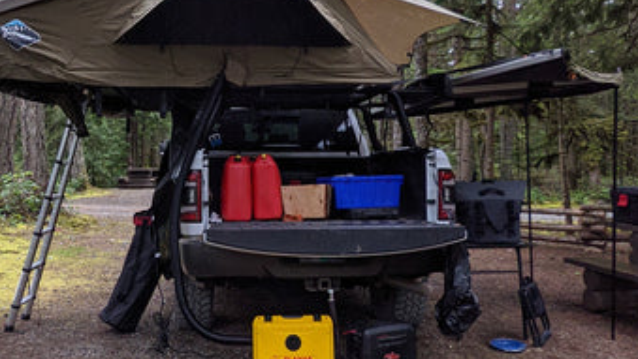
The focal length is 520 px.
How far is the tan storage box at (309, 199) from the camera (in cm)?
378.9
